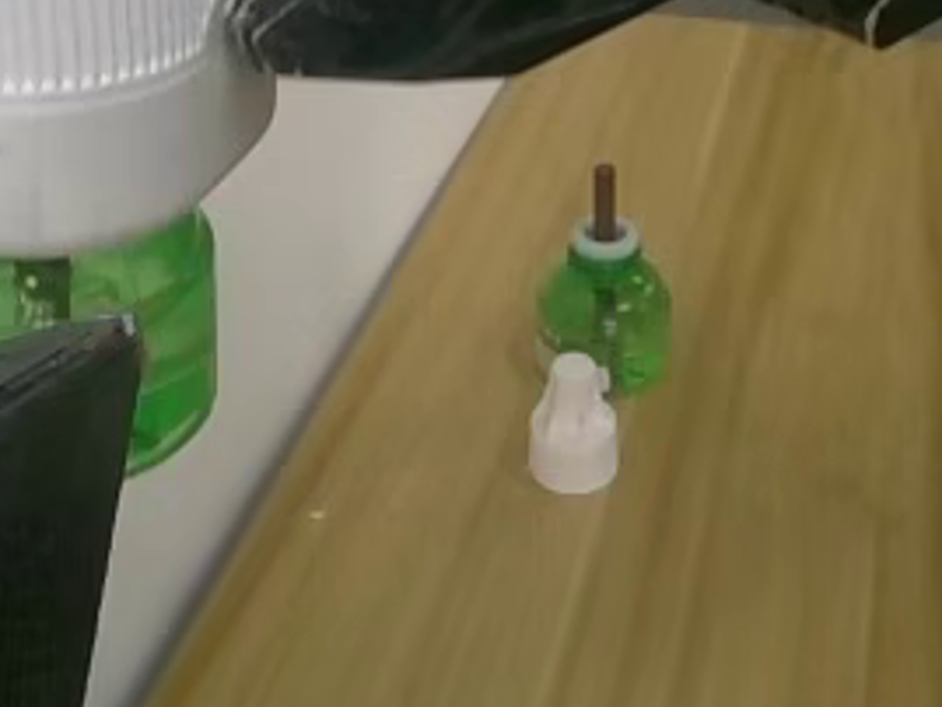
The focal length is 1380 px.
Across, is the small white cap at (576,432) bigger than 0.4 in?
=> yes
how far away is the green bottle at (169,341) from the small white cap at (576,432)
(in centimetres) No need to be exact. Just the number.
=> 25
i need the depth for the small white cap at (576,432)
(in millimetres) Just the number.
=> 401
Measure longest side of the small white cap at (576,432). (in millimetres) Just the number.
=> 42
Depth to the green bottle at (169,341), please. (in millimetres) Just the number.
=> 166
